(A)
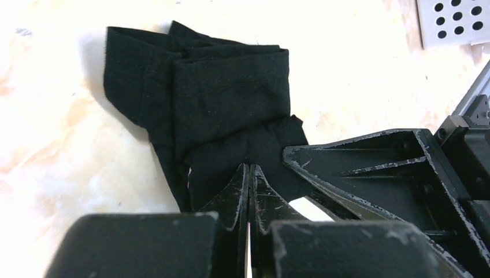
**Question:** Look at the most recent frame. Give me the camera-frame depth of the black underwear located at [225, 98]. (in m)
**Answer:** 0.147 meters

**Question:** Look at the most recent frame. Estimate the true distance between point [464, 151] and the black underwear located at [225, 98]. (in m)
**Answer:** 0.131 meters

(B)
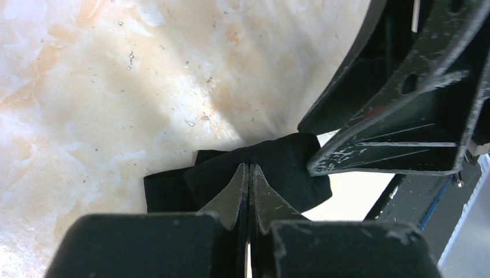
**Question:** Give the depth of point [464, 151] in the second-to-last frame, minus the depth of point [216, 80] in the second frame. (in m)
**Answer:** -0.047 meters

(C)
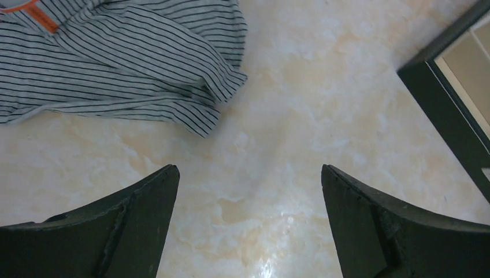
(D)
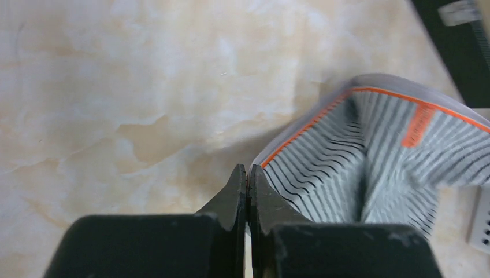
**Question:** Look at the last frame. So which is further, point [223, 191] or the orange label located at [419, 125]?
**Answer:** the orange label located at [419, 125]

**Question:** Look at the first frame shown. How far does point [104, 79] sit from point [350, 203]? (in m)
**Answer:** 0.145 meters

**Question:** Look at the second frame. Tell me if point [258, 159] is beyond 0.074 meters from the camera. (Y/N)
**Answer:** Y

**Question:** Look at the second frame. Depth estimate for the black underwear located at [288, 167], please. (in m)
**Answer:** 0.162 meters

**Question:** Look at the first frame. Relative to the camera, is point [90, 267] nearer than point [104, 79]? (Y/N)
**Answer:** Y

